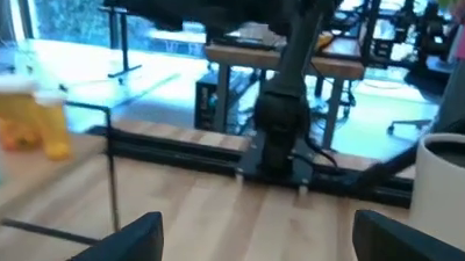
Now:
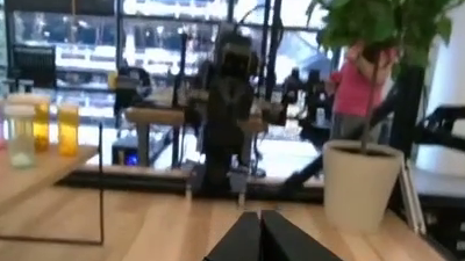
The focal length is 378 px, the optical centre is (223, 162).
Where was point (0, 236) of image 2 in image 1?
[19, 221]
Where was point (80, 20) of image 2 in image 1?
out of view
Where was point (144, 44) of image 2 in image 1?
out of view
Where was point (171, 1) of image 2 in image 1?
out of view
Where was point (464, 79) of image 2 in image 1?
out of view
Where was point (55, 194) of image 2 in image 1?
[96, 163]
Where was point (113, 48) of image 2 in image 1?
out of view
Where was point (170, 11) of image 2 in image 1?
out of view
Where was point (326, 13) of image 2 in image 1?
out of view
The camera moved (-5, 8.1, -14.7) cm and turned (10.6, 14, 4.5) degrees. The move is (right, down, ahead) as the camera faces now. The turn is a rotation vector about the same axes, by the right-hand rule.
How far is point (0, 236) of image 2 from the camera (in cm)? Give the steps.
In image 1: (19, 221)
Lens distortion: small
With the camera's turn undone = (19, 221) rotated by (-10.6, -14, -4.5) degrees = (-130, 340)
Shift in x = -130 − 0 = -130 px
Pixels from centre = -130 − 223 = -353 px
Depth = (focal length × move right − pixels from centre × move ahead) ÷ shift = (378 × (-5) − (-353) × (-14.7)) ÷ (-130) = (-1890 − 5189.1) ÷ (-130) = -7079.1 ÷ (-130) = 54.5 cm
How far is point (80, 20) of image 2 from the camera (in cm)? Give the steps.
In image 1: out of view, so can't triangulate
Depth ≈ 416.5 cm
